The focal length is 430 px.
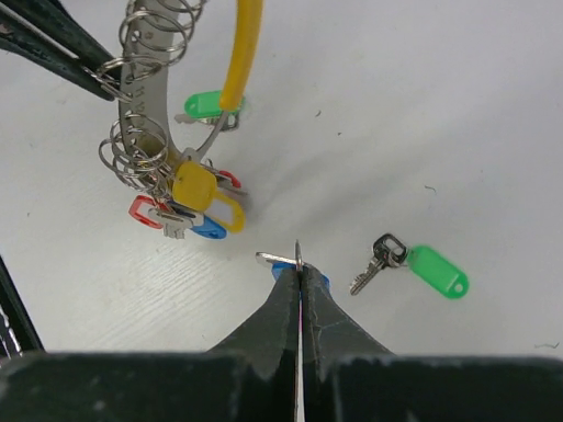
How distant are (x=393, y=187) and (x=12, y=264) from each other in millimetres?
297

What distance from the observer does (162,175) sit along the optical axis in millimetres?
200

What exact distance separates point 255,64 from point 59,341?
26.1 cm

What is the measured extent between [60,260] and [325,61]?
0.850 feet

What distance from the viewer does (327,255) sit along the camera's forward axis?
12.25 inches

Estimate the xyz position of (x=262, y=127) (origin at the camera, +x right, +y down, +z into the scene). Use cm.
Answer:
(-1.4, -6.5, 34.2)

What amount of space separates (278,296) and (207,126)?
25.8 centimetres

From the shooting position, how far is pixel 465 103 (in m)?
0.328

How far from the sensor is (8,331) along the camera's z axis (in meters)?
0.323

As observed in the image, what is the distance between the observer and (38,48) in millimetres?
137

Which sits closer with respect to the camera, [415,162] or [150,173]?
[150,173]

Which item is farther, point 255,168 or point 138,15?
point 255,168

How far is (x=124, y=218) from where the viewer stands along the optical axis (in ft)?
1.103

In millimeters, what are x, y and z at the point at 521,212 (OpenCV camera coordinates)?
(176, 1, 303)

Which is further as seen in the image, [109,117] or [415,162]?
[109,117]

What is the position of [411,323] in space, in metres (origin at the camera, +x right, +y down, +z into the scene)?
(0.091, 0.079, 0.293)

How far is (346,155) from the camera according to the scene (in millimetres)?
329

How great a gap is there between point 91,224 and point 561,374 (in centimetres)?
35.0

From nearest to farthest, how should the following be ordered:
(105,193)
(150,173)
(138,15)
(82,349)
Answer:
(138,15) → (150,173) → (82,349) → (105,193)

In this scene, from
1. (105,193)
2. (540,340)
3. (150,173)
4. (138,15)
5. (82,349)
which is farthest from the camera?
(105,193)

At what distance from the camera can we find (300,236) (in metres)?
0.317

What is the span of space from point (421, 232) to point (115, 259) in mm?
230

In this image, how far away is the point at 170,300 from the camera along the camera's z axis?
12.46 inches
